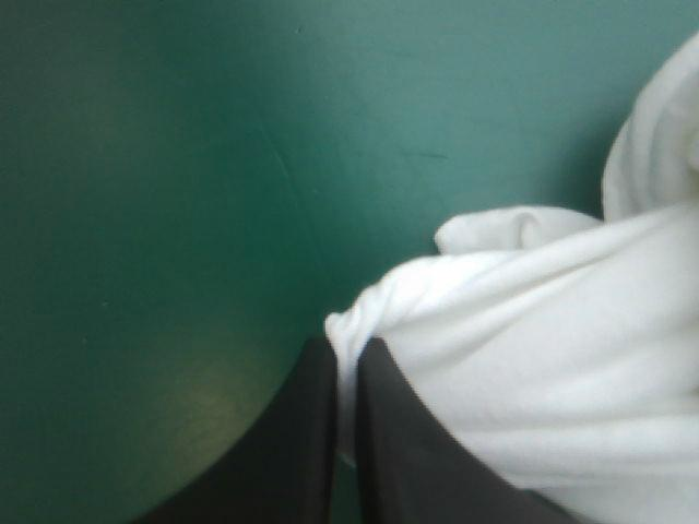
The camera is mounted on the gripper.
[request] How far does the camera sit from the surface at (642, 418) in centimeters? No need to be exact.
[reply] The surface at (642, 418) has a depth from the camera of 12 centimeters.
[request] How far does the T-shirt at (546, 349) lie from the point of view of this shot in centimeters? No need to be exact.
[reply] The estimated depth of the T-shirt at (546, 349) from the camera is 12 centimeters.
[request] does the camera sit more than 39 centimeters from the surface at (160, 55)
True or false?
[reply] false
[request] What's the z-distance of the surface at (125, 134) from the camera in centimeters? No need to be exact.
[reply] The estimated depth of the surface at (125, 134) from the camera is 18 centimeters.
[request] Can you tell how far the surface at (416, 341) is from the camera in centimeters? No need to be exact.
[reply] In this image, the depth of the surface at (416, 341) is roughly 12 centimeters.
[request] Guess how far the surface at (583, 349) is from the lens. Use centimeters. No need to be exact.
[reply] The depth of the surface at (583, 349) is 12 centimeters.
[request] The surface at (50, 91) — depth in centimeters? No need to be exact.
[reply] Looking through the camera, the surface at (50, 91) is about 18 centimeters away.
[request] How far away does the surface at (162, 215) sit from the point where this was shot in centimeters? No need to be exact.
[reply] The depth at the surface at (162, 215) is 17 centimeters.
